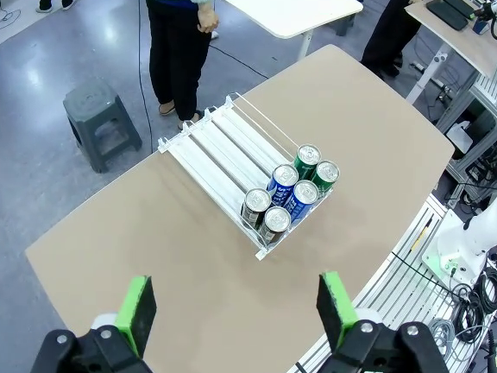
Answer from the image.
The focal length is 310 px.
Prompt: Find the true width of the green can near [326, 175].
A. 1.8 in
B. 2.9 in
Response: A.

Prompt: The green can near [326, 175] and the grey stool near [92, 104]: distance?
A. 49.5 in
B. 28.1 in
Response: A.

Prompt: Which of the green can near [326, 175] and the grey stool near [92, 104] is at the greater distance from the camera?
A. the grey stool
B. the green can
Response: A.

